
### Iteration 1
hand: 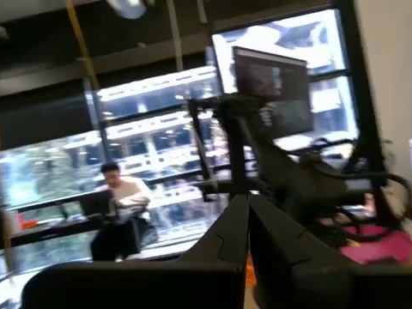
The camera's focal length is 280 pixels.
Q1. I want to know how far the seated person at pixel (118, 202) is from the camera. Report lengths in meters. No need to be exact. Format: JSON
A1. {"answer_m": 2.4}

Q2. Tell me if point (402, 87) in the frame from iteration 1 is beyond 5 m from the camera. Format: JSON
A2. {"answer": false}

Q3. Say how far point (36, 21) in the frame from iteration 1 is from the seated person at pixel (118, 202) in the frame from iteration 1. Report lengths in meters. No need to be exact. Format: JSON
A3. {"answer_m": 2.2}


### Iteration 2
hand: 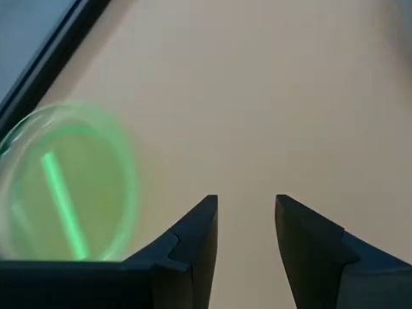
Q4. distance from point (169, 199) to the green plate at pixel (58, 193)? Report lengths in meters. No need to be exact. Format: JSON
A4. {"answer_m": 0.1}

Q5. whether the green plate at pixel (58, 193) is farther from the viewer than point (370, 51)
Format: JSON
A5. {"answer": true}

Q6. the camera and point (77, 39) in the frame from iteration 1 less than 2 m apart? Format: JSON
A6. {"answer": false}

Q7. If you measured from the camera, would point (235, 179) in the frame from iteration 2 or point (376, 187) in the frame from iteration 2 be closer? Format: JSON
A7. {"answer": "point (376, 187) in the frame from iteration 2"}

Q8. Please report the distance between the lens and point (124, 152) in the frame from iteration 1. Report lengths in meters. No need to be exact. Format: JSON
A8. {"answer_m": 3.2}

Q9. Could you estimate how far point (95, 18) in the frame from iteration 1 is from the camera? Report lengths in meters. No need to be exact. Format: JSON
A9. {"answer_m": 3.0}

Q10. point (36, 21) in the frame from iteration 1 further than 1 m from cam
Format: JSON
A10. {"answer": true}

